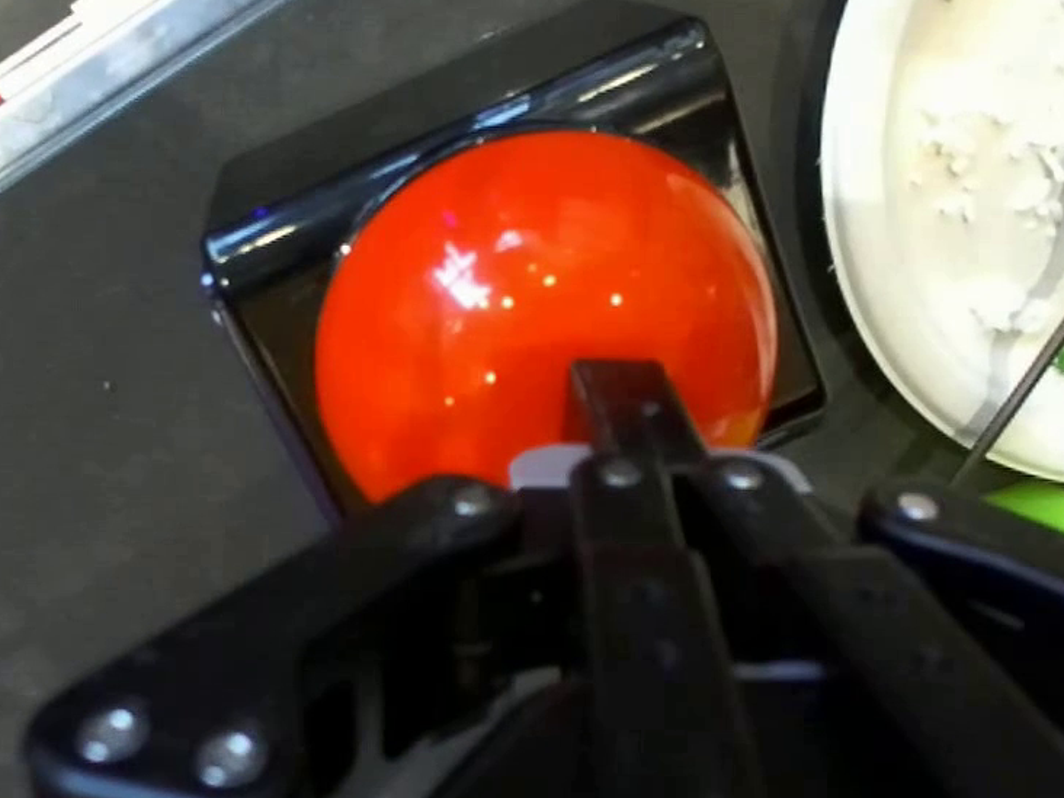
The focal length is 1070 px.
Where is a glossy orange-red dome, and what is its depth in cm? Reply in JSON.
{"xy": [557, 252], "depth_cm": 17.3}
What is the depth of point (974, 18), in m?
0.271
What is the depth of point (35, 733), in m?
0.086
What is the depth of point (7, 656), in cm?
31.0
